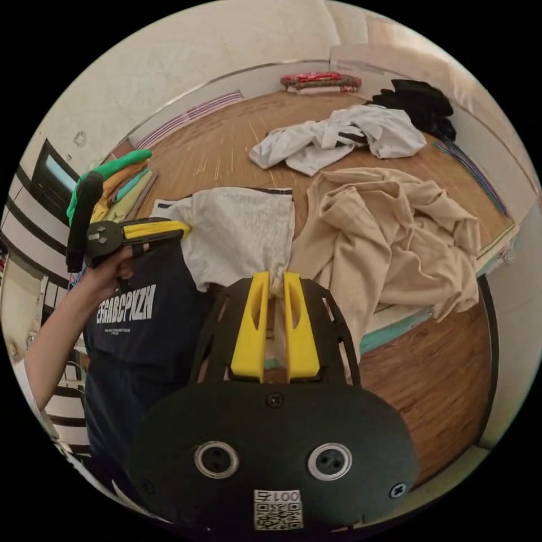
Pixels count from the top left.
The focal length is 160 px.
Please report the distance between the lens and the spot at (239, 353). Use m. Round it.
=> approximately 0.06 m
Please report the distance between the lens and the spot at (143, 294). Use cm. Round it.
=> approximately 24 cm
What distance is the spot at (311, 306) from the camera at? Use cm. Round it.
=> approximately 9 cm
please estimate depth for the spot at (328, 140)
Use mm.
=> approximately 265 mm
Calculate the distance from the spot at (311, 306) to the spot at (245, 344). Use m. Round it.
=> approximately 0.04 m
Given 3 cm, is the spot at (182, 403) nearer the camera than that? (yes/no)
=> no
